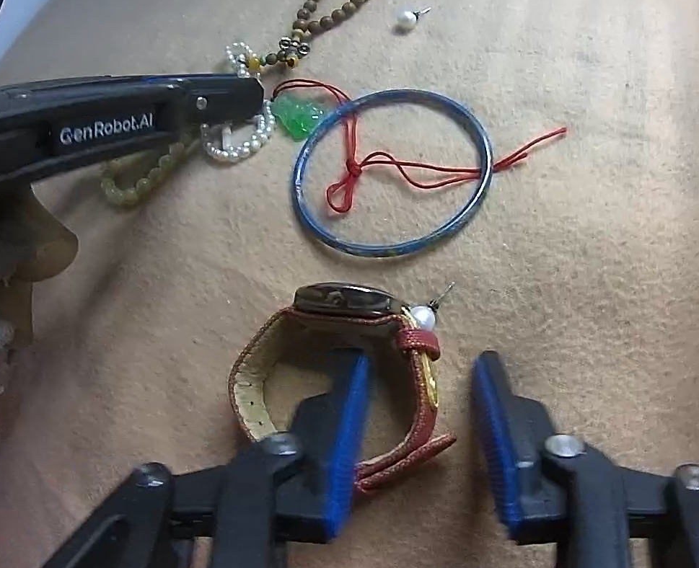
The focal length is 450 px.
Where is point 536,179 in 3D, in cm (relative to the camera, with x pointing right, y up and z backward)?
(6.0, 3.4, -13.2)

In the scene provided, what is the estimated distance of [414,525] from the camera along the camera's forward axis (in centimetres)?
11.2

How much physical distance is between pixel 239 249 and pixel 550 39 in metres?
0.151

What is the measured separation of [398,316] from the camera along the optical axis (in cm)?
11.4

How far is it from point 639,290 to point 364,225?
0.090 metres

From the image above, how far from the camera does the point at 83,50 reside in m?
0.266

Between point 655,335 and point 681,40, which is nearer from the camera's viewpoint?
point 655,335

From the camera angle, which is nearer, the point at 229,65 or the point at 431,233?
the point at 431,233

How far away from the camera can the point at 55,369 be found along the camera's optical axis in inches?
6.69

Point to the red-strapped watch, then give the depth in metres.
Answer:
(339, 300), 0.117 metres

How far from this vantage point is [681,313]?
105 mm

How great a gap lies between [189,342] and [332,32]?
150 mm

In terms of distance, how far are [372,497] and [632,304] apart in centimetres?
9.4

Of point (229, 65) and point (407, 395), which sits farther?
point (229, 65)

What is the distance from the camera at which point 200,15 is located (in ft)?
0.743

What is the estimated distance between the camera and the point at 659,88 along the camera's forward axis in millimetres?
128

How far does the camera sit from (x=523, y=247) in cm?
12.7

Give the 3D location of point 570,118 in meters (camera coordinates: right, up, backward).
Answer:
(0.078, 0.059, -0.136)
